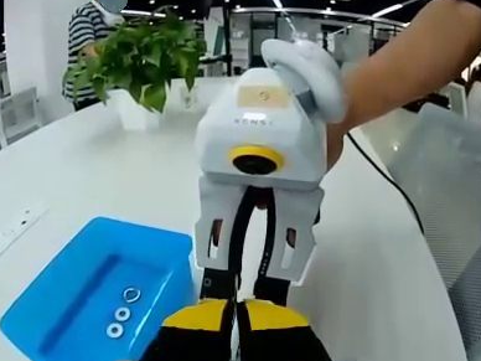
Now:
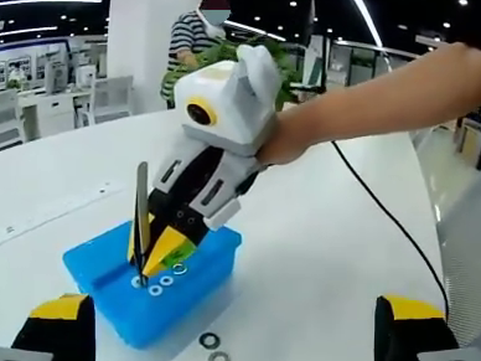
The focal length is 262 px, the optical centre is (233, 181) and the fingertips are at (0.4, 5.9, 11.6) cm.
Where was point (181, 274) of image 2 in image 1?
[135, 301]
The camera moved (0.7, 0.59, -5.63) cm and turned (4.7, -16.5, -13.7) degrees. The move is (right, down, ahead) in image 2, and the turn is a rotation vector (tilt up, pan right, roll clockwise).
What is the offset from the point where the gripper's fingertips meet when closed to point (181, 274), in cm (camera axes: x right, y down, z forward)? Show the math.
Same point in image 1: (135, 301)
Lens distortion: too large to triangulate
Depth by eye: about 29.0 cm
Right of the camera: about -6.1 cm
Down from the camera: about 10.9 cm
From the fingertips = (right, down, depth) - fingertips = (-6.1, 10.9, 29.0) - (0.4, 5.9, 11.6) = (-6.5, 5.0, 17.4) cm
Between the fingers? no
